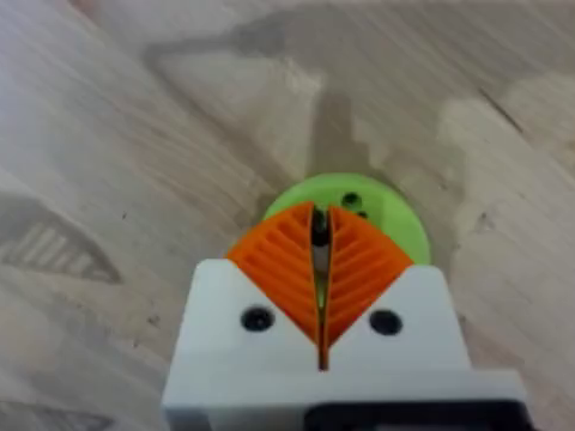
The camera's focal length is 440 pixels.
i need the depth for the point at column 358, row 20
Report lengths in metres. 0.199 metres
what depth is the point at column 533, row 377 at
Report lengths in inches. 10.0 inches
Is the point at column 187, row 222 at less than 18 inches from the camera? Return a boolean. true
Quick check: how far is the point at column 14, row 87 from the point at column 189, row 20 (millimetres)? 94 millimetres
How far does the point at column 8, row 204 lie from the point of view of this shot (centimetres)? 24.2 centimetres
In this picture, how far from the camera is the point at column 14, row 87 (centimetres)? 22.1 centimetres
